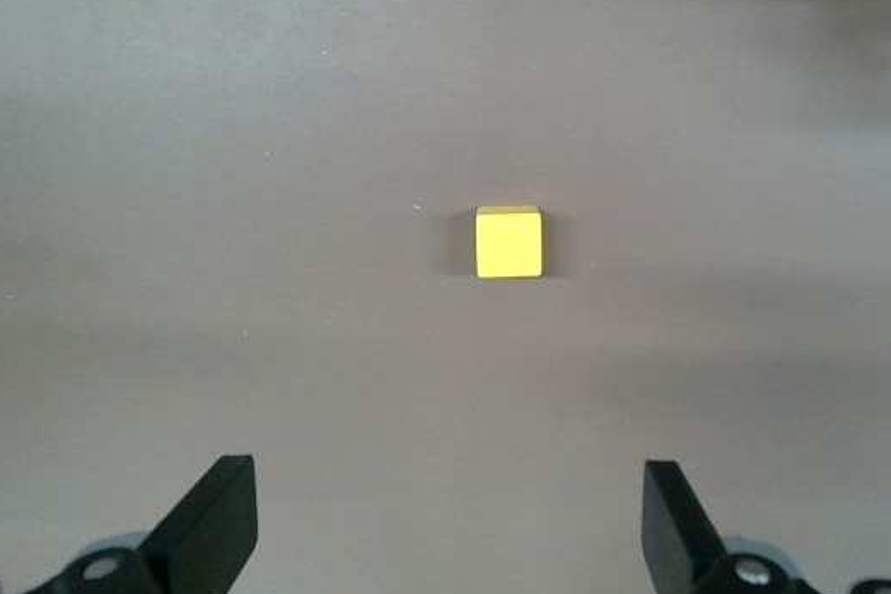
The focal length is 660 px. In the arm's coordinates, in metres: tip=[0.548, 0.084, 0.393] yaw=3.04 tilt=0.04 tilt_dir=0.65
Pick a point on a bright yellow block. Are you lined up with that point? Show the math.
Bright yellow block: pixel (507, 229)
Going straight down, the gripper lands at: (495, 248)
Error right in the image: about 0.011 m
Error up in the image: about 0.015 m
Image right, in the arm's axes = (cos(yaw), sin(yaw)) = (cos(3.04), sin(3.04)) = (-0.995, 0.101)
Image up, in the arm's axes = (-sin(yaw), cos(yaw)) = (-0.101, -0.995)
Move = error right * image right + error up * image up = 0.011 * (-0.995, 0.101) + 0.015 * (-0.101, -0.995) = (-0.012, -0.014) m
New position = tip + move = (0.548, 0.084) + (-0.012, -0.014) = (0.536, 0.070) m
Length of the move = sqrt((-0.012)^2 + (-0.014)^2) = 0.018 m
Lined up (within 0.02 m)? 0.018 < 0.02, so yes
